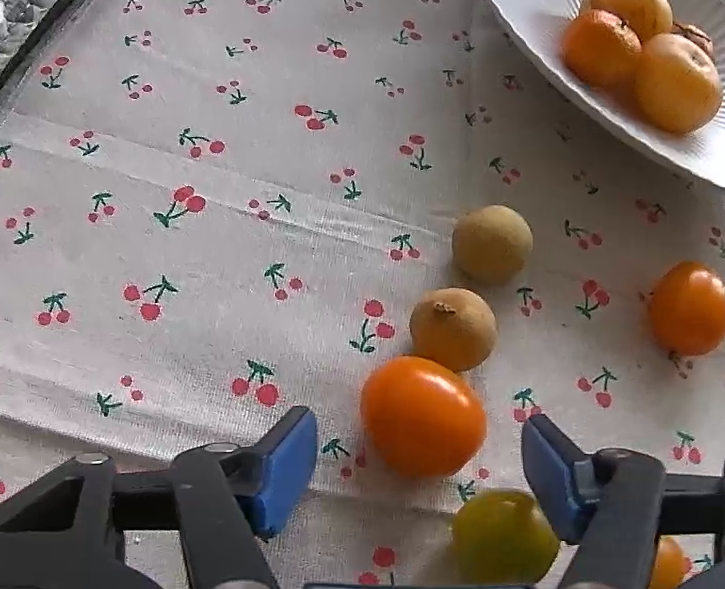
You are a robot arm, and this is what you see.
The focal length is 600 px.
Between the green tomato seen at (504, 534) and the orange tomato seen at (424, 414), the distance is 0.037 m.
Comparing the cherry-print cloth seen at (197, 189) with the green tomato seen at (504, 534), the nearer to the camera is the green tomato.
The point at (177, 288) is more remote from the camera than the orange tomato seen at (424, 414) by 0.031 m.
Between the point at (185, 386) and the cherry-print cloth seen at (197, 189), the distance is 0.071 m.
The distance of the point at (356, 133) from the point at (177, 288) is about 0.094 m.
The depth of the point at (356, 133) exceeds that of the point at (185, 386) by 0.060 m.
